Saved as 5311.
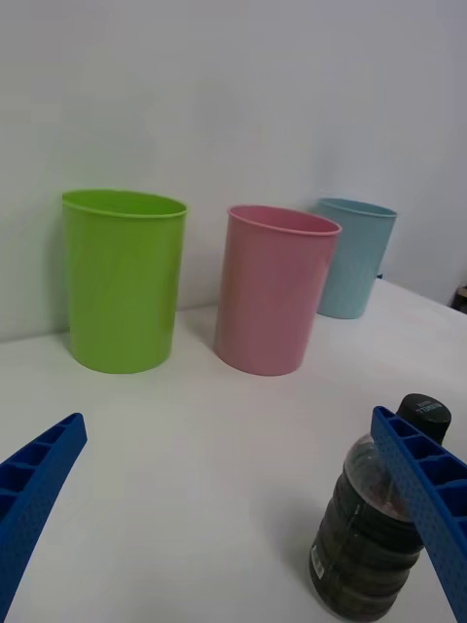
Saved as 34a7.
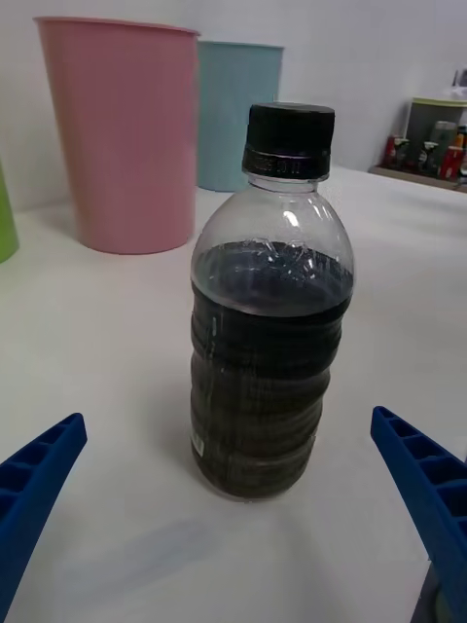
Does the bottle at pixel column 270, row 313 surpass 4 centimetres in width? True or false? true
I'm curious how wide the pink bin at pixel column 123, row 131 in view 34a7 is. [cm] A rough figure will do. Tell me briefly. It's about 15 centimetres across.
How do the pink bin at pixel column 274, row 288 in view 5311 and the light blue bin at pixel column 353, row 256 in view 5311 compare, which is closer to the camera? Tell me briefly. the pink bin
